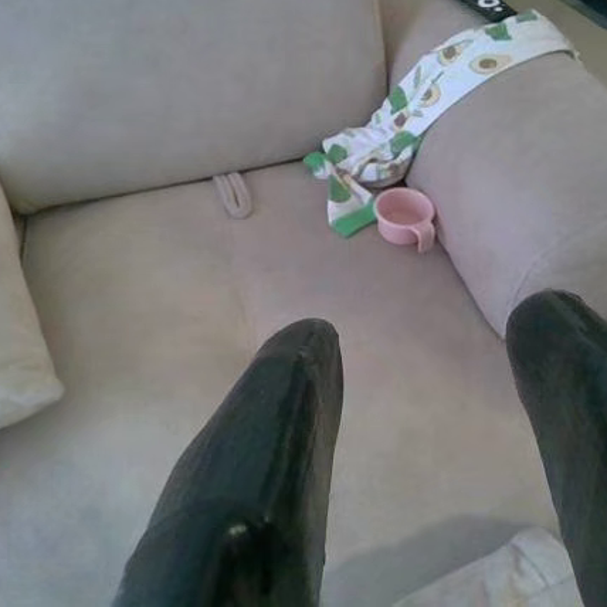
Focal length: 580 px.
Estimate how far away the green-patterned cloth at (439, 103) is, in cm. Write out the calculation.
Physical size ≈ 38.6 cm
Endpoints: (328, 198), (542, 17)
Size in pixels = √((542 − 328)² + (198 − 17)²) = 280 px
Distance = focal length × physical size ÷ size in pixels = 580 × 38.6 ÷ 280 = 80.0 cm
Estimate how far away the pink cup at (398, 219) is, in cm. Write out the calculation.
Physical size ≈ 7.0 cm
Endpoints: (377, 219), (433, 219)
Size in pixels = 433 − 377 = 56 px
Distance = focal length × physical size ÷ size in pixels = 580 × 7.0 ÷ 56 = 72.5 cm
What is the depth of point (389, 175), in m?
0.809
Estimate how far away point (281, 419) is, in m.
0.068
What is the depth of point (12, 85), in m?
0.733
